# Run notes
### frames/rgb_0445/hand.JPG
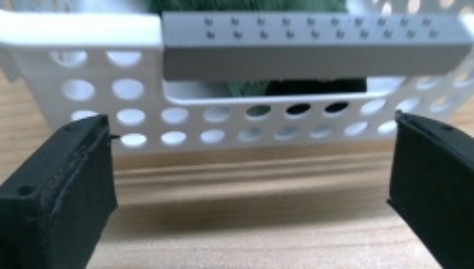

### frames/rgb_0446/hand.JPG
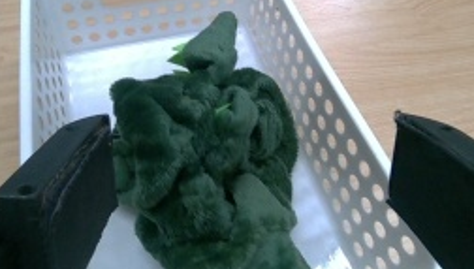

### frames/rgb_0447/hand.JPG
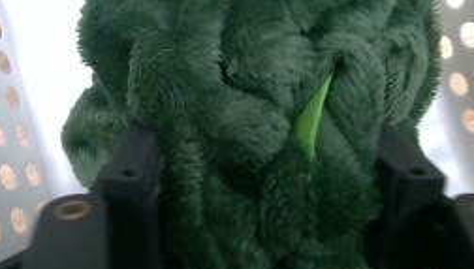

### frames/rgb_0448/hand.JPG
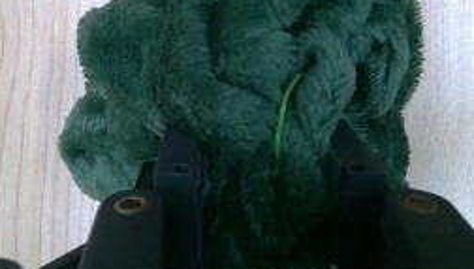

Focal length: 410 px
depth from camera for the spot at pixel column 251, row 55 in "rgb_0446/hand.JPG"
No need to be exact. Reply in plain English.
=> Its depth is about 13 in.
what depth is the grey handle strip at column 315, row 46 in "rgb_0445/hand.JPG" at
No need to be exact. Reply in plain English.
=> I'd say 4 in.
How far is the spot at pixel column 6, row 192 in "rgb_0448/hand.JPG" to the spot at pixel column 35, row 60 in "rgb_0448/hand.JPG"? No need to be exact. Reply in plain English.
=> Estimated: 2 in.
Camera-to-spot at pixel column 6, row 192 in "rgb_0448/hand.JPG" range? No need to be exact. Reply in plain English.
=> 6 in from the camera.
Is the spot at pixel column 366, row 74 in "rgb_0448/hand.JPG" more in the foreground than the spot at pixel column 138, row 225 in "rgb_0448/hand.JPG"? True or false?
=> false
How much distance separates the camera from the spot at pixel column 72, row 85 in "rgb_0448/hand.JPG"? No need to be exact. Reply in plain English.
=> Roughly 6 in.
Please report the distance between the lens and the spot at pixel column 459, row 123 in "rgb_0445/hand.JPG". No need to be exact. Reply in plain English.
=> Around 8 in.
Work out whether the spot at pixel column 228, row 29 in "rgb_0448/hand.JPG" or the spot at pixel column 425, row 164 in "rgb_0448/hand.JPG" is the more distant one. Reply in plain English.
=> It's the spot at pixel column 425, row 164 in "rgb_0448/hand.JPG".
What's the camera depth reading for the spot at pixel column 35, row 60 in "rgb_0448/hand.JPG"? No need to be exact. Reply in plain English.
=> Roughly 6 in.
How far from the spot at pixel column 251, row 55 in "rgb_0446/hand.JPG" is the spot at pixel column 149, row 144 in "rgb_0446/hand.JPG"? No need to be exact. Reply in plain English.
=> My estimate is 7 in.
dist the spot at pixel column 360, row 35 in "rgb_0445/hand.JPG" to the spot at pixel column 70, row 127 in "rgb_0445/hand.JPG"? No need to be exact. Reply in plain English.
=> Just about 3 in.
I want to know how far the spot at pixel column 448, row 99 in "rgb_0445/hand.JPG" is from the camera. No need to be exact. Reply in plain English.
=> It's about 6 in away.
